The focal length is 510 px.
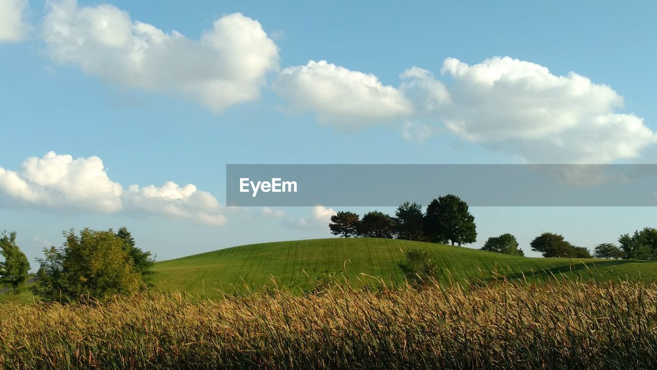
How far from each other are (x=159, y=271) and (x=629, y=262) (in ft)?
219

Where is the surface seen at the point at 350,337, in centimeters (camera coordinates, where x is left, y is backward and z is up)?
(-35, -827, -247)

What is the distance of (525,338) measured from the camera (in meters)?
6.98

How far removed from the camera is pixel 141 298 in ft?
45.8

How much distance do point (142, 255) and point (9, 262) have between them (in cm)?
1361

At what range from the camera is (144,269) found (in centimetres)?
5901

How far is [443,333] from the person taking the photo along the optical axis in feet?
25.3

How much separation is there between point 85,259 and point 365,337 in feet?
133

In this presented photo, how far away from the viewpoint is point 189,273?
72229 millimetres

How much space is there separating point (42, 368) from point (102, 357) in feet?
6.43

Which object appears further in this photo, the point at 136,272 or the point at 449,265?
the point at 449,265

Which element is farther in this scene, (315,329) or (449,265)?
(449,265)

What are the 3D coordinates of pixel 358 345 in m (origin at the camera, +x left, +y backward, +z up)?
(-0.47, -8.13, -2.55)

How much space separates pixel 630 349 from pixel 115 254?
4341 cm

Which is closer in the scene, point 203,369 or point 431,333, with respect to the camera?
point 431,333

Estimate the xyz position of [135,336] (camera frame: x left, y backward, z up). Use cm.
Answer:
(417, -1106, -328)

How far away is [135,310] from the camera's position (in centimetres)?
1256

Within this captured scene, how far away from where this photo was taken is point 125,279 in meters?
43.0

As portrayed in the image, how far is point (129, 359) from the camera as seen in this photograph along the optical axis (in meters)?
10.5

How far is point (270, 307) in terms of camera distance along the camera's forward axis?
1108 cm

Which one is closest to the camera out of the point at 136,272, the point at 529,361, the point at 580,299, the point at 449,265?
the point at 529,361

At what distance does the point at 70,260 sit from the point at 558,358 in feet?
148

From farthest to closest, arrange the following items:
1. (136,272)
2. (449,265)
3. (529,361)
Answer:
(449,265), (136,272), (529,361)
